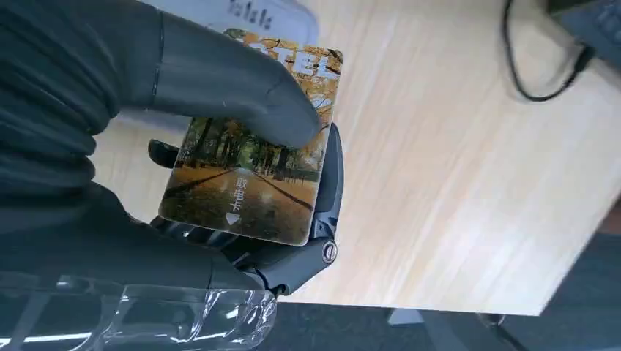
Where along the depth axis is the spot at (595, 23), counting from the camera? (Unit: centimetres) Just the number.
25.6
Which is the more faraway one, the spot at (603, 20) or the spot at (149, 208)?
spot at (603, 20)
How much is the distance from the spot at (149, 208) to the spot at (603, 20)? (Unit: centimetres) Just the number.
37.0
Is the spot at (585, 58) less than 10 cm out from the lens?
No.
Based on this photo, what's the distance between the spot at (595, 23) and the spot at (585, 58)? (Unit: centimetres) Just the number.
3.8
